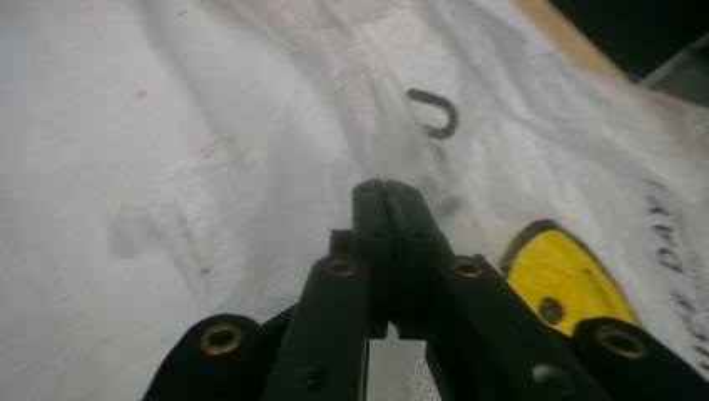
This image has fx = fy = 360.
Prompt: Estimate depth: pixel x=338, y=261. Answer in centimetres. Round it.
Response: 7 centimetres.

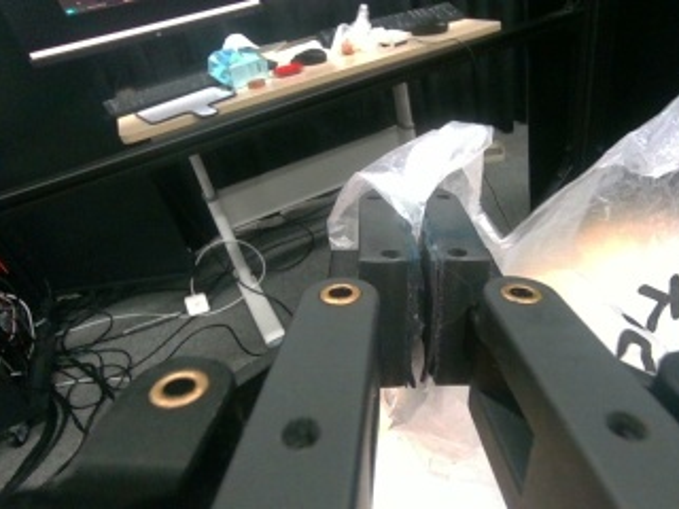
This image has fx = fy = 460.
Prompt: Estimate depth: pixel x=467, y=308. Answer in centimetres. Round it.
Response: 9 centimetres.

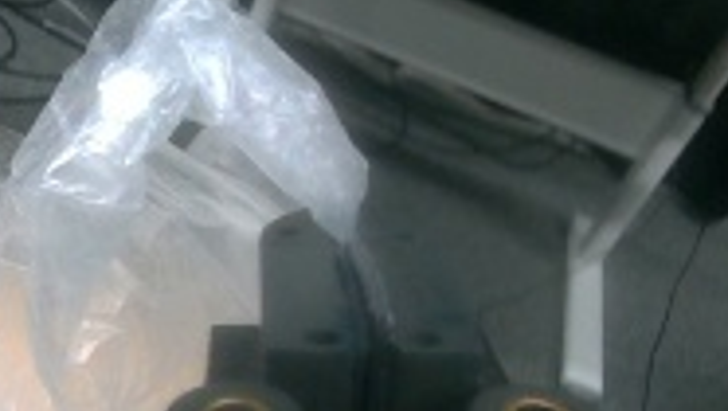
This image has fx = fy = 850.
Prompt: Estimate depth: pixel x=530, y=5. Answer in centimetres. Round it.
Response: 153 centimetres.

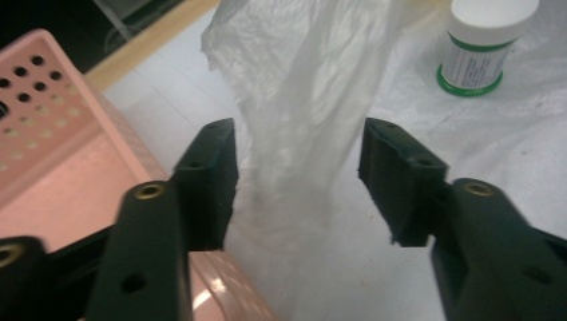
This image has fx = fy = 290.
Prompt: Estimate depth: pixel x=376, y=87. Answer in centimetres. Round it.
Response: 22 centimetres.

